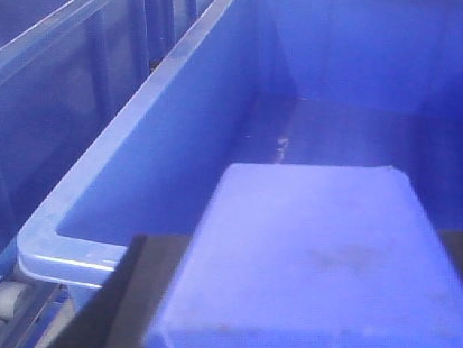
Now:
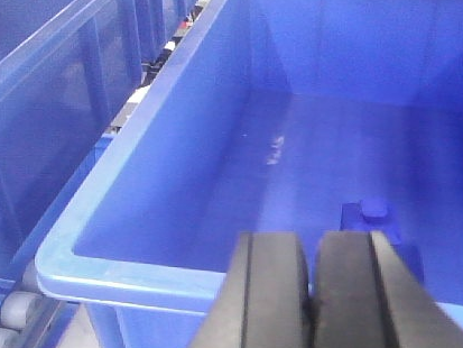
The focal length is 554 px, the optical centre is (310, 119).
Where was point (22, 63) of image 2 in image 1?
[25, 49]
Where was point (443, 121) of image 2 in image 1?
[450, 132]
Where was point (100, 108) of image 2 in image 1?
[104, 105]
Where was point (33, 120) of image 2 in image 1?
[33, 108]
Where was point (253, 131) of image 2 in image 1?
[257, 133]
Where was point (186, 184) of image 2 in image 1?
[184, 179]
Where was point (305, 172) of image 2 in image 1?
hidden
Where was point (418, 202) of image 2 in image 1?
hidden
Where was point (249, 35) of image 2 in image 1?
[257, 37]
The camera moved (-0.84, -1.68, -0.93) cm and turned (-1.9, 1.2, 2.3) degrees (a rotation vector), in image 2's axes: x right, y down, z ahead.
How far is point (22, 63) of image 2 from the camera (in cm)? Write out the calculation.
Same point in image 1: (25, 49)
Lens distortion: small
Without the rotation = (25, 49) rotated by (1.9, -1.2, -2.3) degrees = (6, 41)
Disparity in y = 41 - 63 = -22 px
Pixels from centre = 41 - 119 = -78 px
Depth = (focal length * move down - pixels from centre * move ahead) / disparity = (554 * (-1.68) - (-78) * (-0.93)) / (-22) = (-930.72 - 72.54) / (-22) = -1003.26 / (-22) = 45.6 cm
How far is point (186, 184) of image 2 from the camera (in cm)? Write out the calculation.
Same point in image 1: (184, 179)
Lens distortion: small
Without the rotation = (184, 179) rotated by (1.9, -1.2, -2.3) degrees = (174, 166)
Disparity in y = 166 - 184 = -18 px
Pixels from centre = 166 - 119 = 47 px
Depth = (focal length * move down - pixels from centre * move ahead) / disparity = (554 * (-1.68) - 47 * (-0.93)) / (-18) = (-930.72 - (-43.71)) / (-18) = -887.01 / (-18) = 49.3 cm
